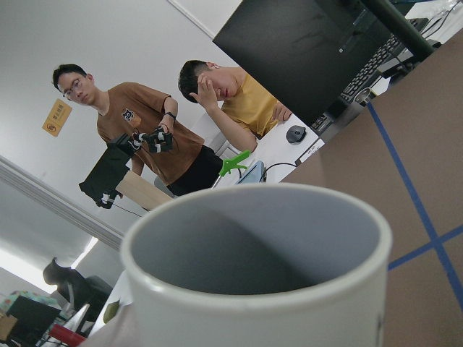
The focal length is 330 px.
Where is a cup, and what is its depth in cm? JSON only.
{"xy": [259, 264], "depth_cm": 15.5}
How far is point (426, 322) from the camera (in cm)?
34.4
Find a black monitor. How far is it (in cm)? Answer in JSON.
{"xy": [304, 48], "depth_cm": 76.7}
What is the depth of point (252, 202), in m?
0.146
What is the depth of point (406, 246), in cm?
42.7
